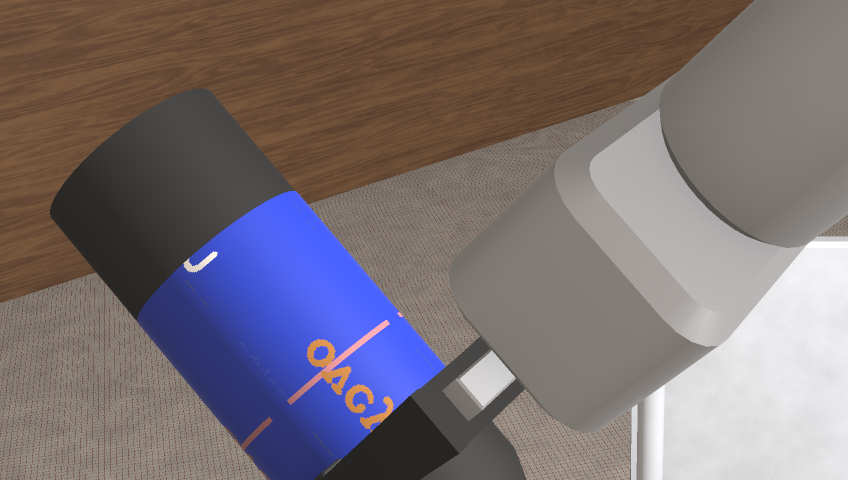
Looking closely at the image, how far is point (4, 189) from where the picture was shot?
3.175 metres

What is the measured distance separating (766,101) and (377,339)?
0.474 feet

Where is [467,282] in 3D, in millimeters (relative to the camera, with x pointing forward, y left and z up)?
(275, -9, -9)

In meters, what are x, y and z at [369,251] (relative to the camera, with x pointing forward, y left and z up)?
(3.429, 0.142, -0.030)

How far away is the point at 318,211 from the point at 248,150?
3.333 metres

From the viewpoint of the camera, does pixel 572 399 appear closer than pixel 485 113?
Yes

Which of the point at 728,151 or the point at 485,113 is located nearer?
the point at 728,151

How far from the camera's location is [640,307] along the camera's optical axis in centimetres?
25.2

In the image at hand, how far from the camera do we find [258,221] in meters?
0.363

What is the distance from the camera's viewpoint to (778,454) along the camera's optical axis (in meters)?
1.387

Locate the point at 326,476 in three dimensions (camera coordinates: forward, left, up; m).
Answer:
(0.327, 0.024, -0.059)

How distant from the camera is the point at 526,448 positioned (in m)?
2.532

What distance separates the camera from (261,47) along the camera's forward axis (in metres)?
3.511

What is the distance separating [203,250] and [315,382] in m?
0.047

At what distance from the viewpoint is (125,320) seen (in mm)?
3130

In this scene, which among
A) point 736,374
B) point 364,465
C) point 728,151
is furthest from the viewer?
point 736,374

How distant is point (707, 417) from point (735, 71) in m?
1.165

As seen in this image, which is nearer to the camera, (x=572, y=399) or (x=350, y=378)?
(x=572, y=399)

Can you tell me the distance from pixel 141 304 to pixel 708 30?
14.646 feet

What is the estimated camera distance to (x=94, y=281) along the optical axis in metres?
3.343

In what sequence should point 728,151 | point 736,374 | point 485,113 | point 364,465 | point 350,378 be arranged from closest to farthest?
1. point 728,151
2. point 364,465
3. point 350,378
4. point 736,374
5. point 485,113

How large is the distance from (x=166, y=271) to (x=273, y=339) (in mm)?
35

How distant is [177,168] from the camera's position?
36.2 centimetres
